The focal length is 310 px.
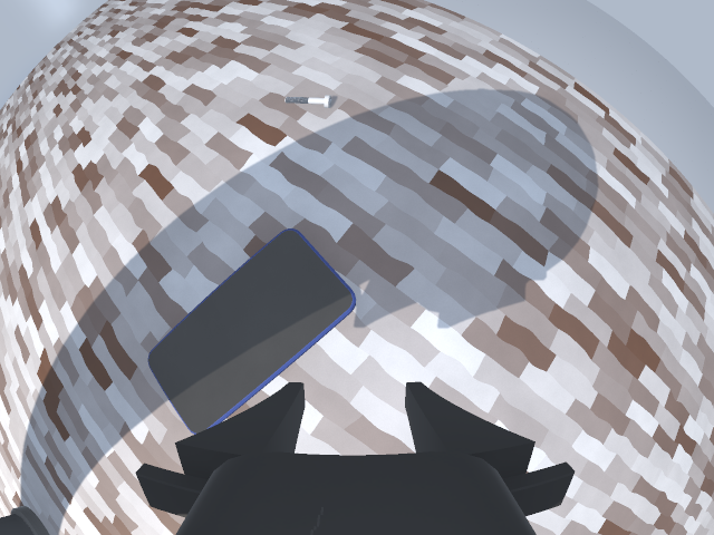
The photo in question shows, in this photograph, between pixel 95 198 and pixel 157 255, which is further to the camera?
pixel 95 198

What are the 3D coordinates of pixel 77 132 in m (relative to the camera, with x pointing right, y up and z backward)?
(-0.365, 0.177, -0.266)

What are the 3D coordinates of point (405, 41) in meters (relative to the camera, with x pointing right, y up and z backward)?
(0.051, 0.239, -0.269)

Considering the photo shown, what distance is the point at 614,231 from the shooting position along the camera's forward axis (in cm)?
20.4

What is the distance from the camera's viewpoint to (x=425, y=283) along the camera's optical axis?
0.651ft

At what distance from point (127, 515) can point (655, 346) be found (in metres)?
0.467

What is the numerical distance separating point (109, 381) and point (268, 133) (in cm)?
24.4

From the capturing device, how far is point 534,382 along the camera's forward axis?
0.177m

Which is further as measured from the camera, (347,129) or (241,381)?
(347,129)

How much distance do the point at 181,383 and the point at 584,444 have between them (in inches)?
11.33

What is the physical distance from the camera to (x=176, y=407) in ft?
0.564

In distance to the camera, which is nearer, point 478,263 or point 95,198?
point 478,263

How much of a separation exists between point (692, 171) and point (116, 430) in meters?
3.082

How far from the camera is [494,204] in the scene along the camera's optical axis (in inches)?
8.36

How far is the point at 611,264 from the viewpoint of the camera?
19.6cm

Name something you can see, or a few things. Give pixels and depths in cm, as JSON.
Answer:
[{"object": "bolt", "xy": [310, 100], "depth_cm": 23.6}, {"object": "phone", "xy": [249, 330], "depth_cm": 18.5}]

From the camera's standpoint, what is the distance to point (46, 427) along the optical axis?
0.169 meters

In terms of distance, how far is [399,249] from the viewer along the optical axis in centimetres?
20.5
